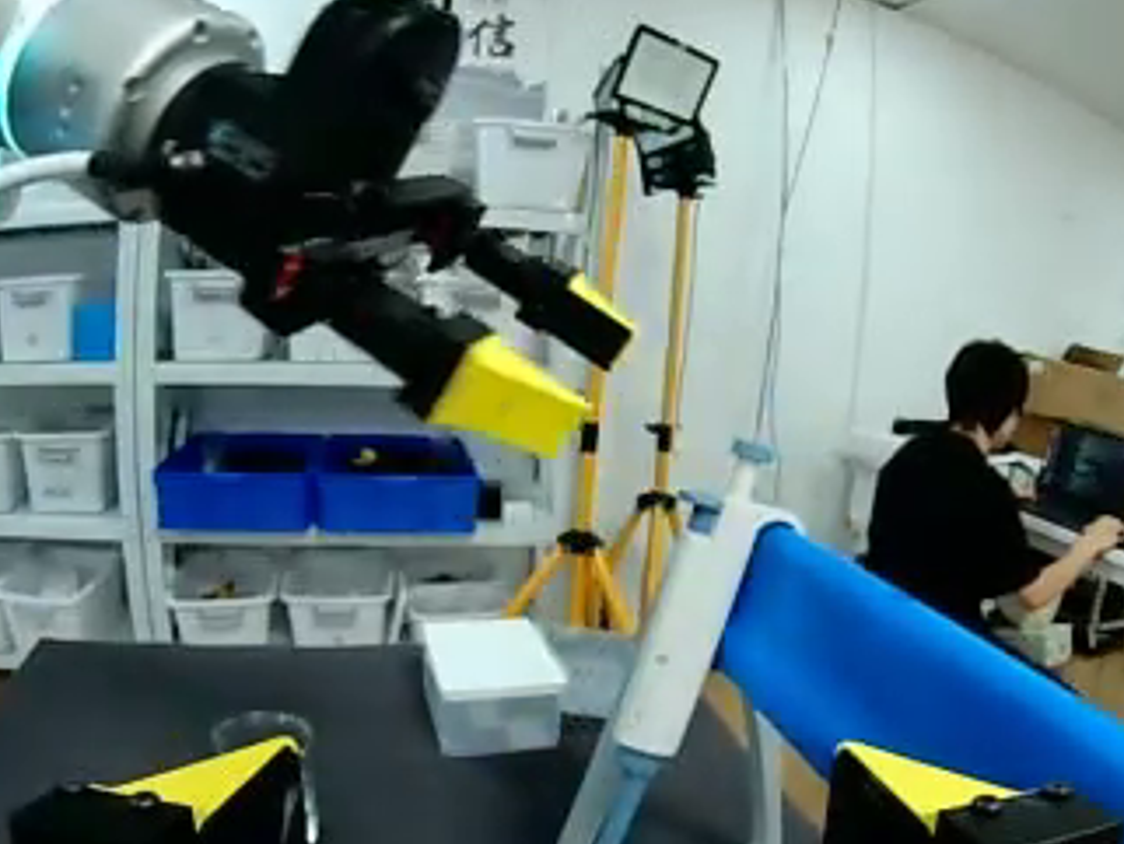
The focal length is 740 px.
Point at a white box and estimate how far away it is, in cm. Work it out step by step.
Location: (491, 684)
Opposite edges: (425, 688), (565, 688)
Span in pixels = 565 − 425 = 140 px
Real span ≈ 11.2 cm
Distance from the camera = focal length × real span ÷ span in pixels = 740 × 11.2 ÷ 140 = 59.2 cm
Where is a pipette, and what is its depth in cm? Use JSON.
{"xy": [663, 674], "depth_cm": 31.0}
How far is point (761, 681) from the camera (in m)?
0.281
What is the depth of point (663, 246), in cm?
241.6
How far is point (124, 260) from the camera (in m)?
1.548
